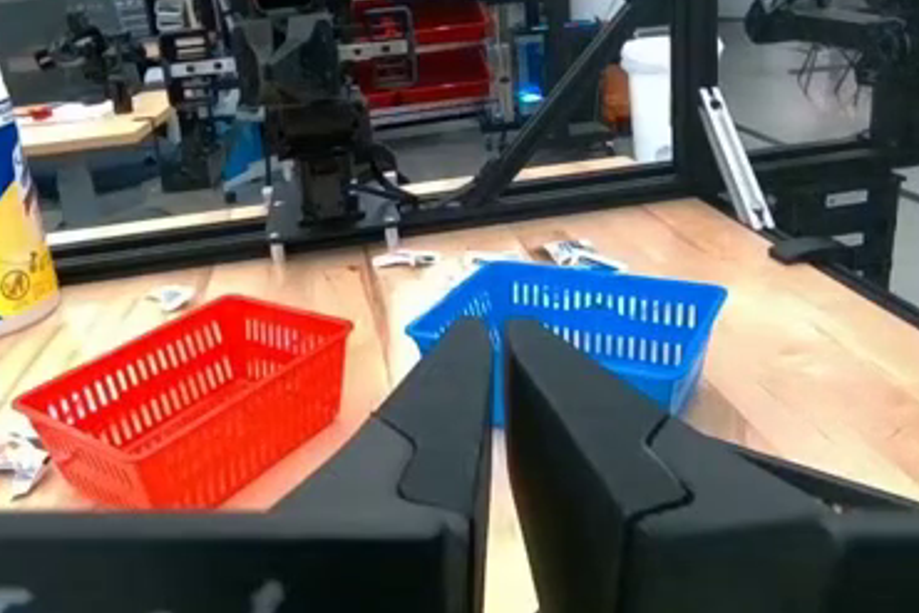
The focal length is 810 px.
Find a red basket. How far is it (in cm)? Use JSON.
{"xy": [162, 388], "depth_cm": 47.6}
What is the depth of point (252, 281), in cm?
71.3
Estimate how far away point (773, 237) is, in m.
0.69
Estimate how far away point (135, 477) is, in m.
0.37
